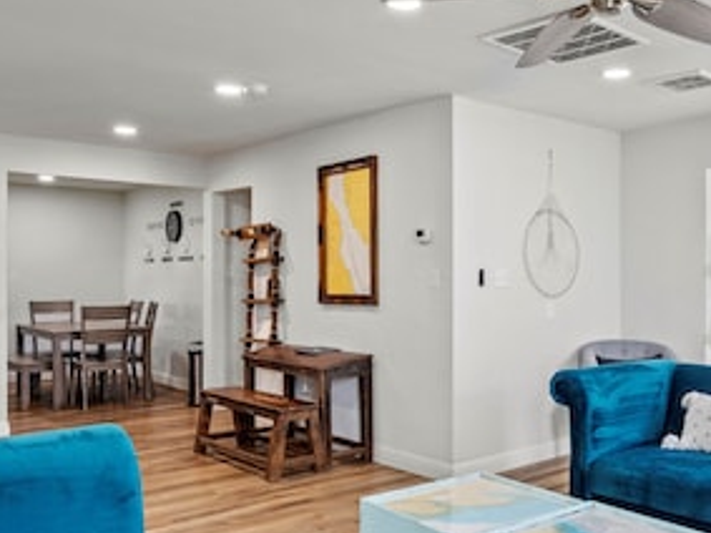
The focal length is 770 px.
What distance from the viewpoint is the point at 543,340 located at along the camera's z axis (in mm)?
5116

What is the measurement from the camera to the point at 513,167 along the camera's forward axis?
497 cm

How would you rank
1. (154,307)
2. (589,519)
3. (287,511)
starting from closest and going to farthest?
(589,519) → (287,511) → (154,307)

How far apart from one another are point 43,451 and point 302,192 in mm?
4068

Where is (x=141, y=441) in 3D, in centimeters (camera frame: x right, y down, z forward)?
(-157, 135, 633)

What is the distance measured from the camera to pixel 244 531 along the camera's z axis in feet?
12.8

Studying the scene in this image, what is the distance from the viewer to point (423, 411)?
4862 mm

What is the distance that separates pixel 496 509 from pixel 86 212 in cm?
825

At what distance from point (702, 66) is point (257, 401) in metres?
3.49

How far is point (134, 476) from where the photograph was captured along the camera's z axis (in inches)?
93.1

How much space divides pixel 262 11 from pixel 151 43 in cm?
83

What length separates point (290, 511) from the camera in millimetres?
4195

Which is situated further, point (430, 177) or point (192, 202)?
point (192, 202)

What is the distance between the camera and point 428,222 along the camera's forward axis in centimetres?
484

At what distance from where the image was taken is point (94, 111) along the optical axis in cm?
580

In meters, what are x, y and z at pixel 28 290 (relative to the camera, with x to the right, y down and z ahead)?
(-3.59, 0.29, 9.70)

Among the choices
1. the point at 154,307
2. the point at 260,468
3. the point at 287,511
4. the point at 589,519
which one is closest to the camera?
the point at 589,519

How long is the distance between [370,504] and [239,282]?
505 cm

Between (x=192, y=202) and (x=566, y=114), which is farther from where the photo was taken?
(x=192, y=202)

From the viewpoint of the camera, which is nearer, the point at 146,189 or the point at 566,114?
the point at 566,114

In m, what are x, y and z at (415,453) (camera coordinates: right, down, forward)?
(0.41, 1.20, 4.91)

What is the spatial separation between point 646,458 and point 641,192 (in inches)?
109

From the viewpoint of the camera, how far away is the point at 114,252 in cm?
1019
